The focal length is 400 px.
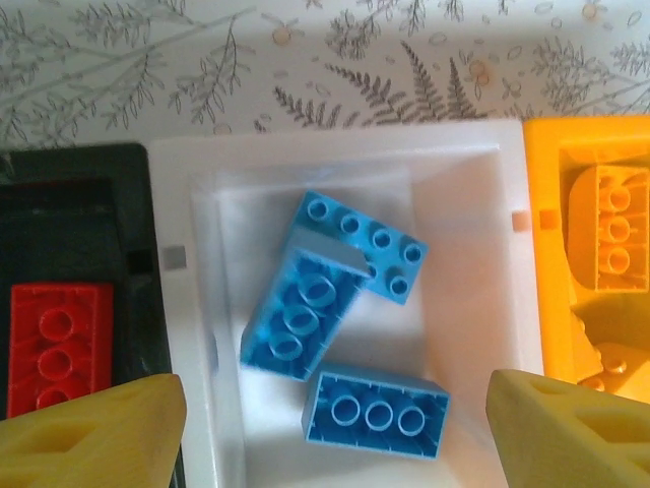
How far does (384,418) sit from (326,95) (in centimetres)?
15.9

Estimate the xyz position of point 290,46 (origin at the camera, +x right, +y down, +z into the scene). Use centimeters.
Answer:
(-1.9, -9.9, 19.7)

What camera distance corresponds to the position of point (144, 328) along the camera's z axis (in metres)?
0.114

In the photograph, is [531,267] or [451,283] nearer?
[531,267]

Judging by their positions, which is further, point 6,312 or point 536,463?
point 6,312

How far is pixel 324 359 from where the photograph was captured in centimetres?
19.8

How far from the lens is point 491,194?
13.9 cm

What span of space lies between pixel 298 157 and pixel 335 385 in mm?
108

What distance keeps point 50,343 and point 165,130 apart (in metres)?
0.105

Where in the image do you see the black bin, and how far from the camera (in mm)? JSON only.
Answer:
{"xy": [81, 169], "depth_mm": 111}

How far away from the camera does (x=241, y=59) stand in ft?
0.635

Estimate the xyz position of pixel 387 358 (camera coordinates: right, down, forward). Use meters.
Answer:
(0.030, 0.059, 0.204)

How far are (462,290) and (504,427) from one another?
85 mm

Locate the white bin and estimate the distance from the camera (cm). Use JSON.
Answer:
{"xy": [325, 142], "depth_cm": 12.3}

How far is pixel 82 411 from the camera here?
72 mm

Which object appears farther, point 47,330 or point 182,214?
point 47,330

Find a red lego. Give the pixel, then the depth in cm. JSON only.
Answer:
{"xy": [59, 347], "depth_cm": 15.7}

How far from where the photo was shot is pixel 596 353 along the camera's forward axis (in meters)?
0.199

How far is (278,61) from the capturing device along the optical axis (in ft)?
0.645

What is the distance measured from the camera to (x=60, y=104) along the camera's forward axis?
7.11 inches
